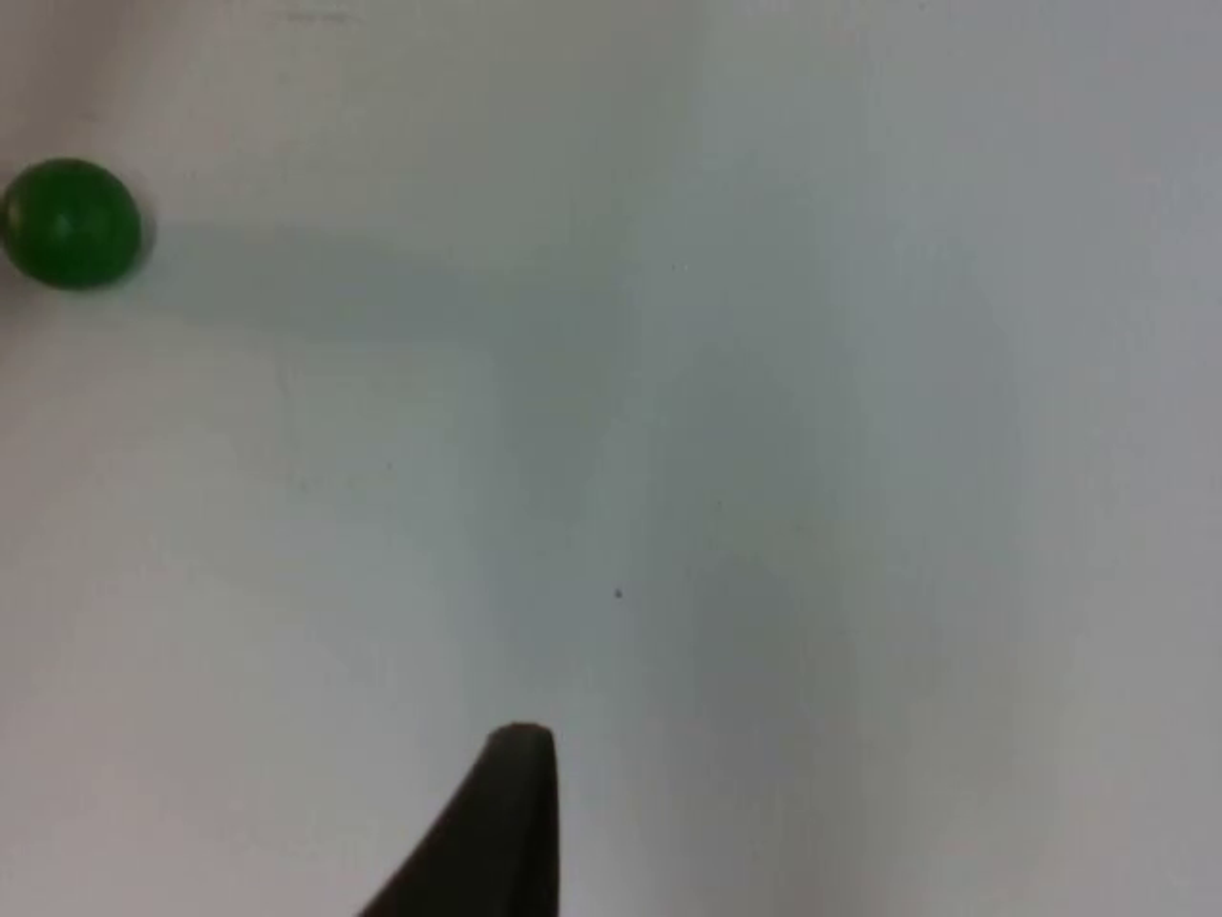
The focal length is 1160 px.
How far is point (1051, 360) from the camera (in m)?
0.411
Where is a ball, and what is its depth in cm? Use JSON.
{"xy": [73, 222], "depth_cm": 39.0}
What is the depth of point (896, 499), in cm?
39.7
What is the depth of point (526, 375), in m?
0.412
